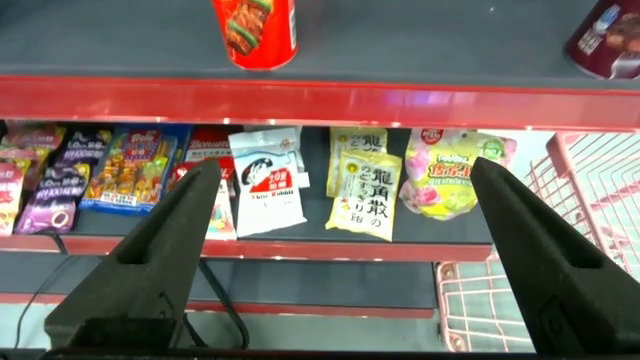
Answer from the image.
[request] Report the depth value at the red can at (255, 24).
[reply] 253 mm
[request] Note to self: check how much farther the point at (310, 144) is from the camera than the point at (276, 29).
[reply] 510 mm
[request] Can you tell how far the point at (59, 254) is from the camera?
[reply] 1046 mm
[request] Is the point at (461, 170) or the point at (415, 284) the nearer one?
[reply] The point at (461, 170)
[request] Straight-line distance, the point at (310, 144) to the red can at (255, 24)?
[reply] 522 mm
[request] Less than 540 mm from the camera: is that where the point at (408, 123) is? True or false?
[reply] True
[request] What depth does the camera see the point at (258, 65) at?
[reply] 285 mm
